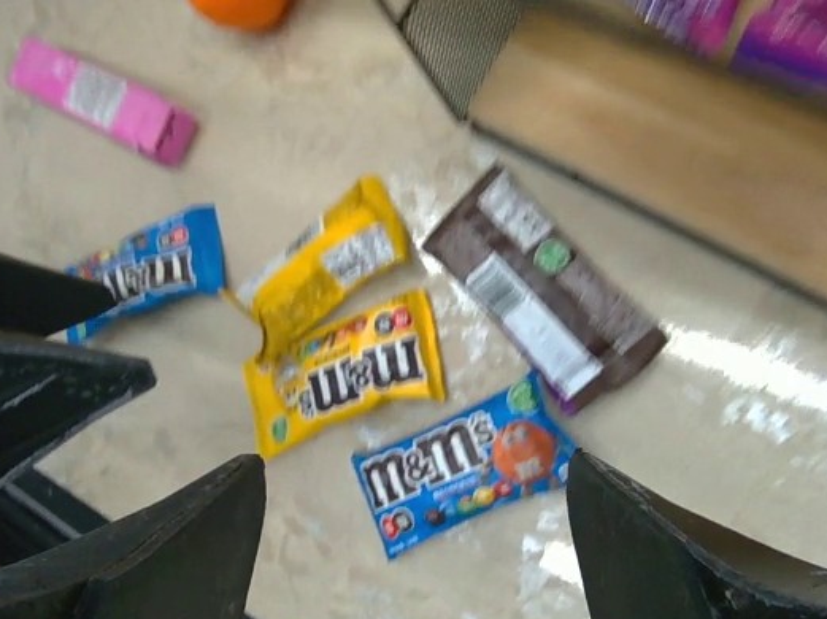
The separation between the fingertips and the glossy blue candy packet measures 17 centimeters.
